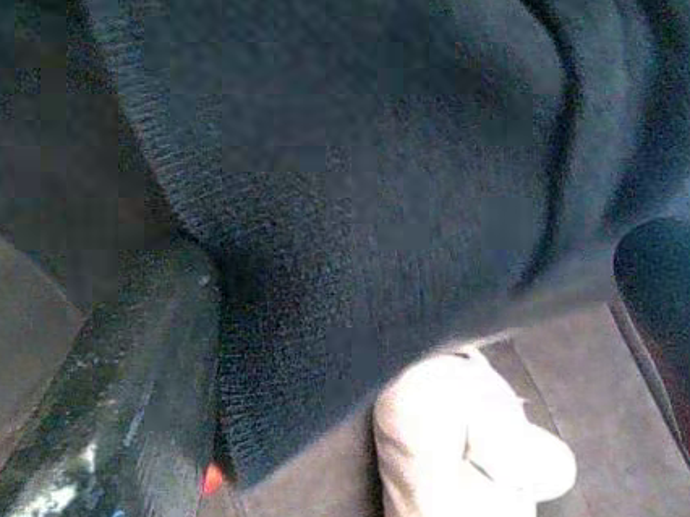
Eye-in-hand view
Out of the spot at pixel (611, 449) and the spot at pixel (293, 271), closest to the camera is the spot at pixel (293, 271).
The camera sees the spot at pixel (337, 407) at a depth of 3.9 in.
The real-world distance between the spot at pixel (337, 407) and the spot at pixel (611, 449) is approximately 29.2 in.
The spot at pixel (221, 111) is at a depth of 3.4 in.
From the look of it, the spot at pixel (195, 111) is 3.3 in from the camera.
